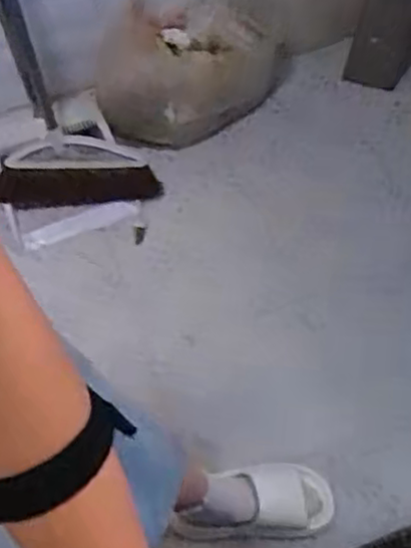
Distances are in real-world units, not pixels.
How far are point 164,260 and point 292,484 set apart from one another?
1.585 ft

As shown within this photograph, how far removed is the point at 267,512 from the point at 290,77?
35.97 inches

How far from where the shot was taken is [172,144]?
1.426 meters

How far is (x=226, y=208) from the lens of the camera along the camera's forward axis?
57.19 inches

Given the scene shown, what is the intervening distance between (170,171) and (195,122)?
113 millimetres

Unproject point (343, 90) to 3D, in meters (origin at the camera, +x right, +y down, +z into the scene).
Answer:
(0.307, -0.407, 1.528)

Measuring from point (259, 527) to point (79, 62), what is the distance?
0.942 metres

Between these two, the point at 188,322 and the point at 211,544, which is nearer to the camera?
the point at 211,544

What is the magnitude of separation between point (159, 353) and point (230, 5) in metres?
0.699

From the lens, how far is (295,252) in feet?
4.851

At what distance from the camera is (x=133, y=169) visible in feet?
4.640

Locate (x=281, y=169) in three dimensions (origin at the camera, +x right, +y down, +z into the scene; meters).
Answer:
(0.160, -0.222, 1.465)

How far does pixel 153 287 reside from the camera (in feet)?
4.623

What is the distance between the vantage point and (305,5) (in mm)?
1333

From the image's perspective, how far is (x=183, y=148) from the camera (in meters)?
1.409

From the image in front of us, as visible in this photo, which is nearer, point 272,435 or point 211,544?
point 211,544

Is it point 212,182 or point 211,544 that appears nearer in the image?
point 211,544

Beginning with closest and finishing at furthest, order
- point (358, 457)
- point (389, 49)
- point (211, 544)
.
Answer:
point (211, 544), point (358, 457), point (389, 49)

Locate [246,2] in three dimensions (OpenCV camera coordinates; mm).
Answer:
(80, -532, 1326)

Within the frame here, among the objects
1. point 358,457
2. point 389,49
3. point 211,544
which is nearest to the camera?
point 211,544

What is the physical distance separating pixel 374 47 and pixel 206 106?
41.5 centimetres

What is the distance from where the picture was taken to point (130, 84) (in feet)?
4.421

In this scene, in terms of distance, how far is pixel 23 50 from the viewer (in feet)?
4.081
